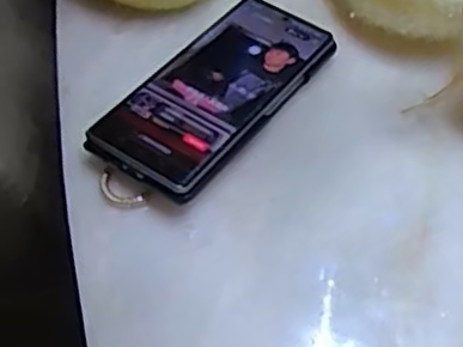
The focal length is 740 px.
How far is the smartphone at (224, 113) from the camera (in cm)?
46.1
